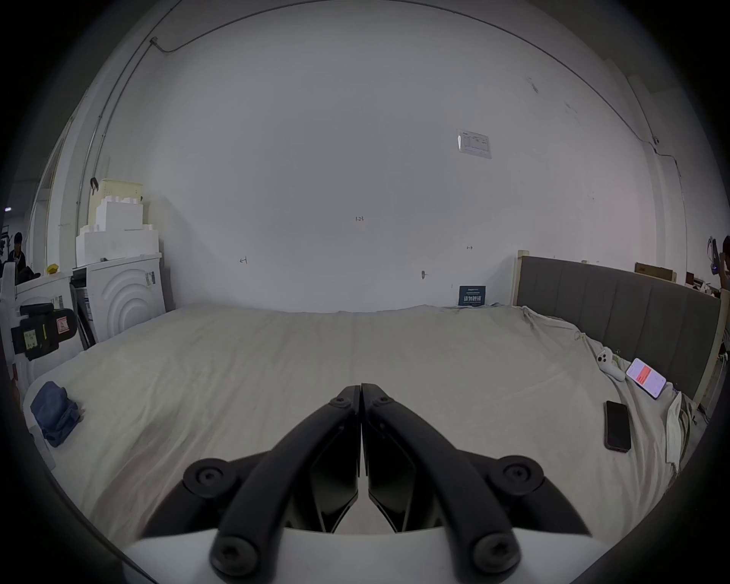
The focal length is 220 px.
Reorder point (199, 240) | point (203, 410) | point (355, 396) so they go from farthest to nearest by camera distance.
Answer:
point (199, 240) > point (203, 410) > point (355, 396)

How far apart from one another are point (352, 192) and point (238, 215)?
25.02 inches

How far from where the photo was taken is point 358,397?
0.094m

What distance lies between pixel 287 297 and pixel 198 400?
2.619 feet

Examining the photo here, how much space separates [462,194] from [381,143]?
0.518m

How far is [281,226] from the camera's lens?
40.75 inches

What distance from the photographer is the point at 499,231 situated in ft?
3.552

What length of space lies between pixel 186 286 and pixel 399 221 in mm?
1347

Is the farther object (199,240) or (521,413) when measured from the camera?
(199,240)

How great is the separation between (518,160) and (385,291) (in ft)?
4.042

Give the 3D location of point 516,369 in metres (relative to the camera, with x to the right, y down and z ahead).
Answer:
(0.409, 0.209, 0.471)

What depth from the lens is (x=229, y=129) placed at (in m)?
0.884

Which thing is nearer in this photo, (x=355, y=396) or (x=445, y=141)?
(x=355, y=396)

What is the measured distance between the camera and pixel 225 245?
3.406 ft

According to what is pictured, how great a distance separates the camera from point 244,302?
110.5 cm

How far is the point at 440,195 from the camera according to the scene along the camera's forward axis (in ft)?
3.400

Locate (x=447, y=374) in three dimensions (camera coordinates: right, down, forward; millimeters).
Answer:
(209, 208, 498)

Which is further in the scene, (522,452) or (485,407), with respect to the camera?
(485,407)

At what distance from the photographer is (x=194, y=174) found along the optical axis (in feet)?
3.053

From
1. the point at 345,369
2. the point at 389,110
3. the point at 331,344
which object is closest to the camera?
the point at 345,369

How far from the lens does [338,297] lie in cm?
112.1

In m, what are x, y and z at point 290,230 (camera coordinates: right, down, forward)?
(-0.384, -0.319, 1.043)

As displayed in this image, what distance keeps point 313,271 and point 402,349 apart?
25.72 inches
